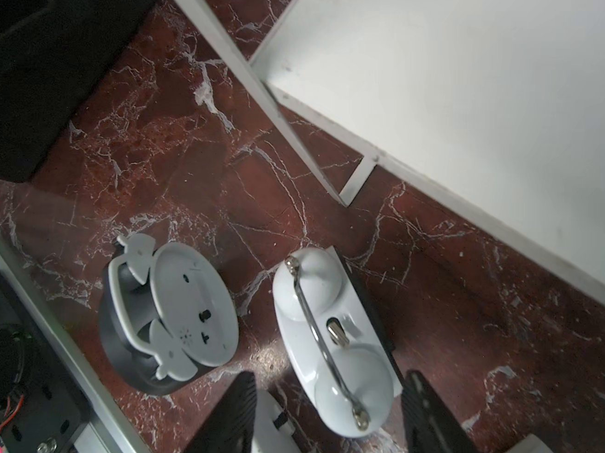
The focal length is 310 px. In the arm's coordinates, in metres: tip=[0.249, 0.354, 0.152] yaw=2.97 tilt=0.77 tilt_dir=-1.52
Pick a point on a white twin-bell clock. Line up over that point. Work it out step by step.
White twin-bell clock: pixel (333, 352)
Where the gripper would land: (350, 362)
Offset right in the image: about -0.009 m
Offset up in the image: about 0.004 m
Image right, in the arm's axes = (cos(yaw), sin(yaw)) = (cos(2.97), sin(2.97)) = (-0.985, 0.171)
Image up, in the arm's axes = (-sin(yaw), cos(yaw)) = (-0.171, -0.985)
Move = offset right * image right + offset up * image up = -0.009 * (-0.985, 0.171) + 0.004 * (-0.171, -0.985) = (0.008, -0.005) m
New position = tip + move = (0.249, 0.354) + (0.008, -0.005) = (0.257, 0.349) m
Distance to move = sqrt(0.008^2 + (-0.005)^2) = 0.009 m
Lined up before moving (within 0.02 m)? 0.009 < 0.02, so yes
